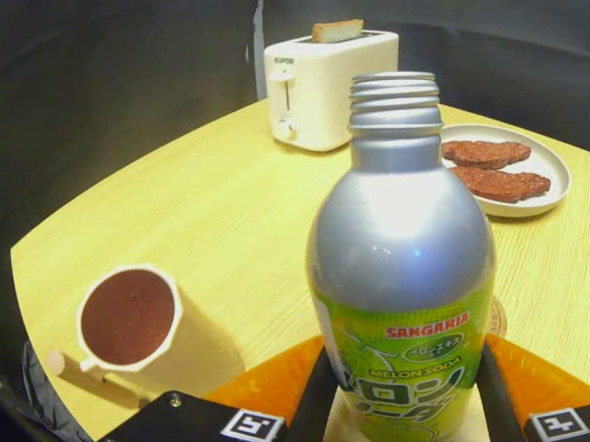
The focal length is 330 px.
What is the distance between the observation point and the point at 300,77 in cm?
40.3

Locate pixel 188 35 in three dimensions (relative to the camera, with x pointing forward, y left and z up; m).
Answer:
(0.818, 0.377, 0.605)

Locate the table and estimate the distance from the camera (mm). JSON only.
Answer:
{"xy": [237, 206], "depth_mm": 409}

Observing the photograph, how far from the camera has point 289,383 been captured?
106 millimetres

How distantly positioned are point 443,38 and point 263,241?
0.58m

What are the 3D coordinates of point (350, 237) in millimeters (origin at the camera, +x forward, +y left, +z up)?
(86, -14, -5)

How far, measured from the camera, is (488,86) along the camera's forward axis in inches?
20.55

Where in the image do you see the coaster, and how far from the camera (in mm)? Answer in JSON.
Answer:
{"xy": [498, 318], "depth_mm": 210}

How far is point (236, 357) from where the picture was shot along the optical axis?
22.4 cm

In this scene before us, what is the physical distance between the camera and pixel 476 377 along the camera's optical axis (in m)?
0.11

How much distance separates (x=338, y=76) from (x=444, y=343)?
409 mm

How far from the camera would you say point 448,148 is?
0.41 metres

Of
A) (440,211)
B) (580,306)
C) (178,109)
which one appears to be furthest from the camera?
(178,109)

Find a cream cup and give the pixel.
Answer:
[131, 323]

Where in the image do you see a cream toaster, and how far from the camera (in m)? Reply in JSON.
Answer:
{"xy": [328, 87], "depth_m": 0.404}

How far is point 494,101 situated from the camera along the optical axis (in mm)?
531

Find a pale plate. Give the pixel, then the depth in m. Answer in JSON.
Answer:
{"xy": [556, 171], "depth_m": 0.321}

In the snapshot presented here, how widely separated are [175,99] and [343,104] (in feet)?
2.36

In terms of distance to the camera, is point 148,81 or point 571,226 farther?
point 148,81

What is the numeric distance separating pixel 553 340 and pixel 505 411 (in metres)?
0.18

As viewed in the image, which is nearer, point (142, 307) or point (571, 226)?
point (142, 307)

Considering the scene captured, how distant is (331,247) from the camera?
90 millimetres
